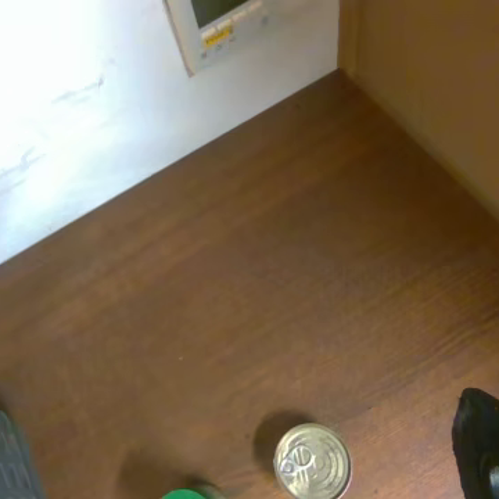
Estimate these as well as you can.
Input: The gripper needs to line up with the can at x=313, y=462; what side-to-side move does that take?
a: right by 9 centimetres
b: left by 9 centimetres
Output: a
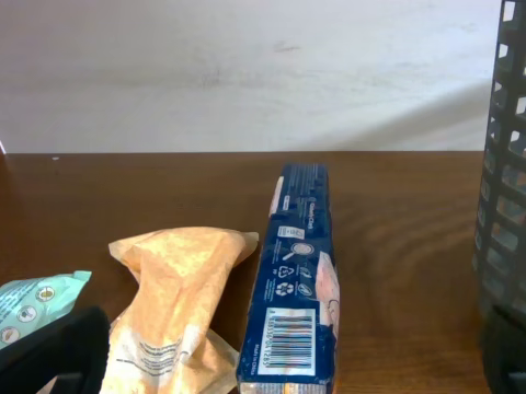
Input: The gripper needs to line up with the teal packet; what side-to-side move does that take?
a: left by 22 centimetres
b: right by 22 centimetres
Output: a
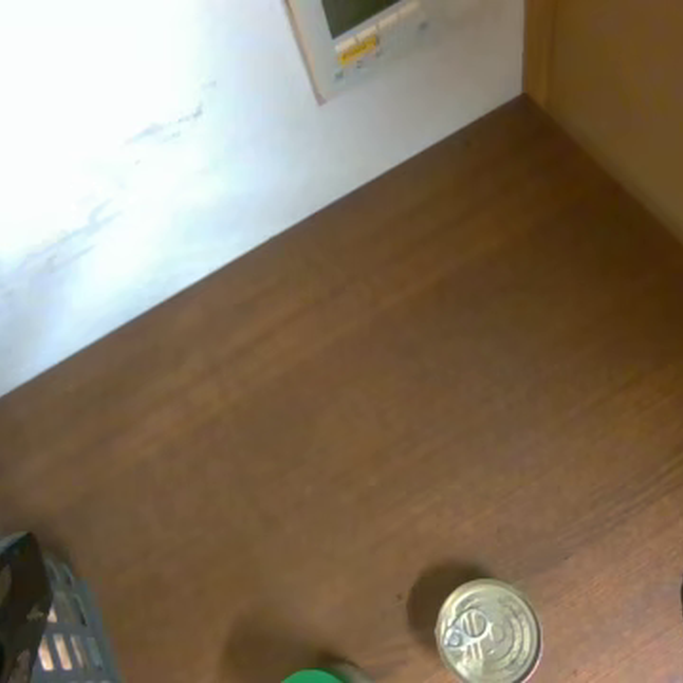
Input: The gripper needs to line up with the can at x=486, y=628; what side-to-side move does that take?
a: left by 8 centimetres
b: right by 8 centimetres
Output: b
